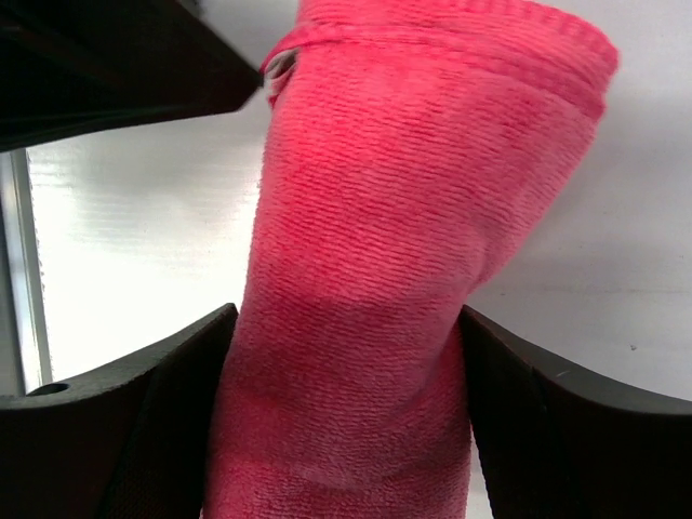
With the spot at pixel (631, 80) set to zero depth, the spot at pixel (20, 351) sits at 6.2 centimetres.
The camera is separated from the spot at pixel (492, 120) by 9.3 centimetres.
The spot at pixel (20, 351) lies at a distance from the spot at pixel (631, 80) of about 26.9 centimetres.
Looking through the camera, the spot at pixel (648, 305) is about 14.1 centimetres away.
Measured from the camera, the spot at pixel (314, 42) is 9.9 centimetres away.
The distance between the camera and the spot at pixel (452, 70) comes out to 9.2 centimetres.
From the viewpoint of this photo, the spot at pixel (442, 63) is 9.3 centimetres away.
